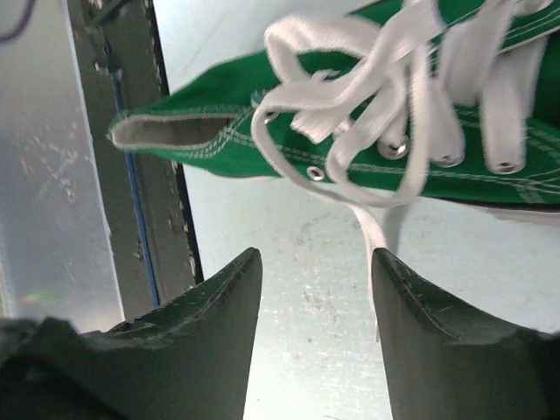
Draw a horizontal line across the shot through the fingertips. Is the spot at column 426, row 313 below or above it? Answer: Below.
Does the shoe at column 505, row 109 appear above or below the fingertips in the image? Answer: Above.
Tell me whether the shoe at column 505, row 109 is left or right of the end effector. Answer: Right.
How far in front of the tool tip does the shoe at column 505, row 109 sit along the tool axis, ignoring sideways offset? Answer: 0.8 cm.
